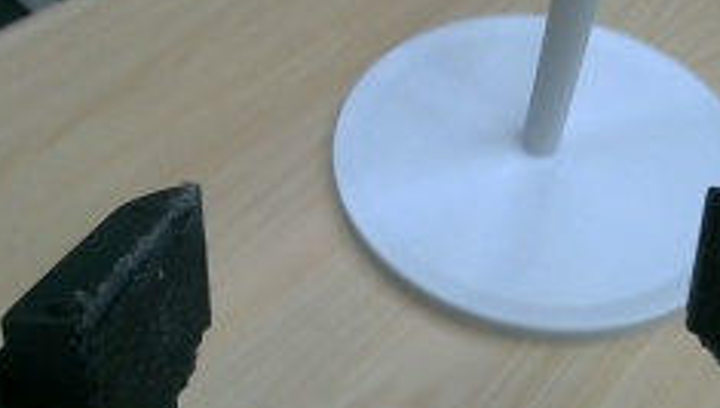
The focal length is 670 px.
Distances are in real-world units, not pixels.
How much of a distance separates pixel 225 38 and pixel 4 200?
0.157m

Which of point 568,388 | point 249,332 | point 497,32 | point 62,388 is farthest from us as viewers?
point 497,32

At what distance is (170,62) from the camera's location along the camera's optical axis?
1.328ft

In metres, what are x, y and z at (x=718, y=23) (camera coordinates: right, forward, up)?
(0.226, 0.403, 0.114)

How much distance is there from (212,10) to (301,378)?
0.264m

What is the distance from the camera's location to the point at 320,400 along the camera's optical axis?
269 millimetres

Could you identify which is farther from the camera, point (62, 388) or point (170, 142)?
point (170, 142)

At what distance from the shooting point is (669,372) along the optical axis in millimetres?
267

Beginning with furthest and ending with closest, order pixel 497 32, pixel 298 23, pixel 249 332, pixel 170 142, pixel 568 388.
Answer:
1. pixel 298 23
2. pixel 497 32
3. pixel 170 142
4. pixel 249 332
5. pixel 568 388

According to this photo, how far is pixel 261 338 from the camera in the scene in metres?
0.287

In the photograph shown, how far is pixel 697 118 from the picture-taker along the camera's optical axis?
1.115 feet

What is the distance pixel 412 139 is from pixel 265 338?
0.125 m

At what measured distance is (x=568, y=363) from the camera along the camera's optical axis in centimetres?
27.2

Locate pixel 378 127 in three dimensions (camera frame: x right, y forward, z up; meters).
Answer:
(0.010, 0.346, 0.040)

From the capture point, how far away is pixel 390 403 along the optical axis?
26.7 cm

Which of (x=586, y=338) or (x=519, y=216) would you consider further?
(x=519, y=216)

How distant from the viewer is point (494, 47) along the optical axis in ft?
1.258

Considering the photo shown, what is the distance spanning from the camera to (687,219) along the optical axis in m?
0.302

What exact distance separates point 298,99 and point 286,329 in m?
0.144

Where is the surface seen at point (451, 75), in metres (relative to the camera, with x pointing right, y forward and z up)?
(0.052, 0.370, 0.072)

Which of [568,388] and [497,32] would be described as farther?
[497,32]

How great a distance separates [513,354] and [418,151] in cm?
11.2

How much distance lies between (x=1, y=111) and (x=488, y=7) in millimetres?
299
